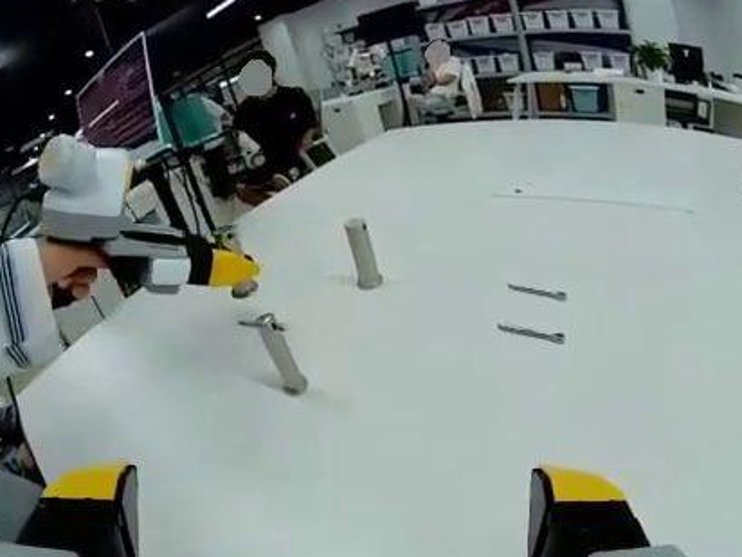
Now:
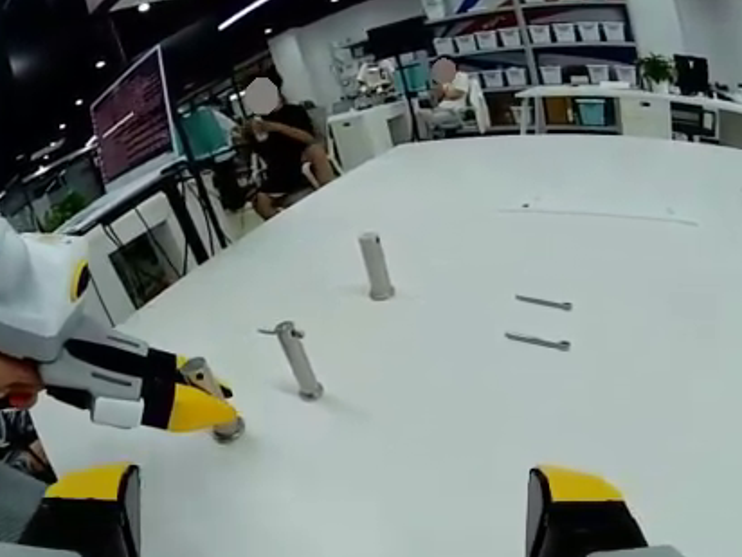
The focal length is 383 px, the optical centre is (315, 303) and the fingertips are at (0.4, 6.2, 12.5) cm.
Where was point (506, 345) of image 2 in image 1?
[498, 336]
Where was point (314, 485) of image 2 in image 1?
[300, 484]
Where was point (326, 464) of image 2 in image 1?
[312, 461]
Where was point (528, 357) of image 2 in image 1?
[521, 349]
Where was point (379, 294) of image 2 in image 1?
[366, 283]
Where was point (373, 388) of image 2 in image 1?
[360, 382]
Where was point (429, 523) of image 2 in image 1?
[418, 524]
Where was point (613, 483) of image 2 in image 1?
[614, 483]
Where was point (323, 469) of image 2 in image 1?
[309, 467]
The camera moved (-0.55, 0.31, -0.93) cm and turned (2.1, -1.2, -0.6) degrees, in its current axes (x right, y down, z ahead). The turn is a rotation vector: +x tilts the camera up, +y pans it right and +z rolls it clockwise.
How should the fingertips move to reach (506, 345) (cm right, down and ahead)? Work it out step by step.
Same point in image 1: (498, 336)
Lens distortion: too large to triangulate
Estimated depth ≈ 25.8 cm
Right of the camera ≈ 14.2 cm
Down from the camera ≈ 3.1 cm
Offset = (right, down, depth) - fingertips = (14.2, 3.1, 25.8) - (0.4, 6.2, 12.5) = (13.8, -3.1, 13.3) cm
Between the fingers? no
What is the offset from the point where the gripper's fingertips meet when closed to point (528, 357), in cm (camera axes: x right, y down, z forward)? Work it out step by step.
Same point in image 1: (521, 349)
Lens distortion: too large to triangulate
Estimated depth ≈ 24.0 cm
Right of the camera ≈ 15.2 cm
Down from the camera ≈ 3.8 cm
Offset = (right, down, depth) - fingertips = (15.2, 3.8, 24.0) - (0.4, 6.2, 12.5) = (14.8, -2.4, 11.5) cm
Between the fingers? no
